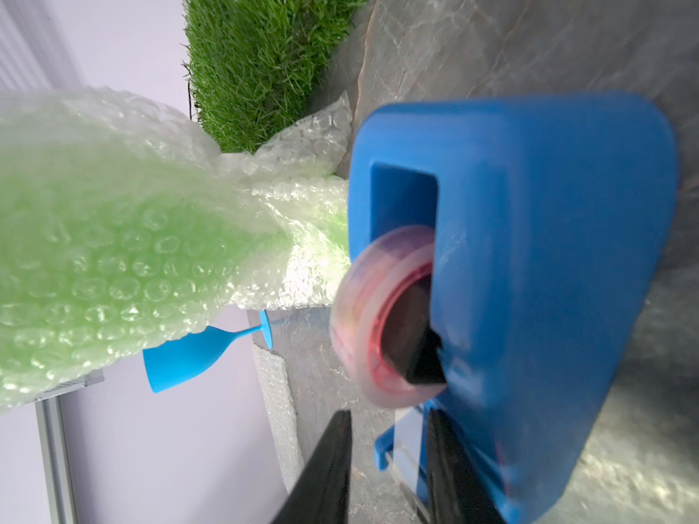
Q: What distance is the surface at x=153, y=366 from the camera at?
A: 48cm
Q: Give me the range from the camera to the surface at x=416, y=244.
A: 7cm
Q: Along the viewing direction, how far away is the surface at x=456, y=291?
A: 5cm
Q: What's the 3D distance the surface at x=49, y=167 to the surface at x=396, y=325?
A: 14cm
Q: Could you check which is nearer to the camera, the surface at x=396, y=325 or the surface at x=49, y=167?
A: the surface at x=396, y=325
Q: depth from camera for the surface at x=196, y=433
A: 79cm
Q: I want to know how far the surface at x=359, y=75 is from the camera.
A: 15cm
Q: I need the actual distance from the surface at x=153, y=366 to the surface at x=196, y=433, not the on-screen one.
A: 39cm
